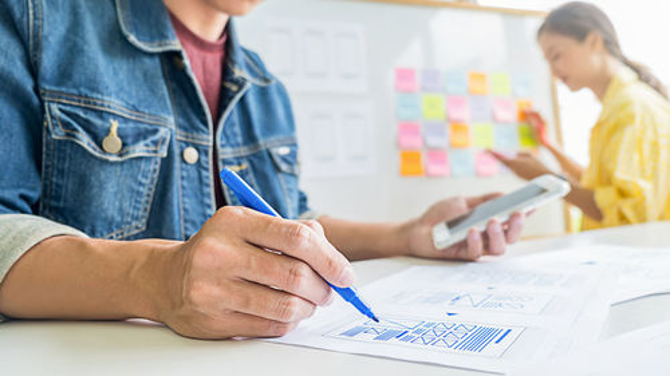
In this image, the depth of the paper document at x=462, y=316 is roughly 21.1 inches.
Along the camera's viewing axis, the blue pen is 20.1 inches out.
The z-distance from the camera to the spot at pixel x=296, y=244 is 18.4 inches.
From the paper document at x=462, y=316 to the blue pen at x=267, y=209 it is 6.5 inches.
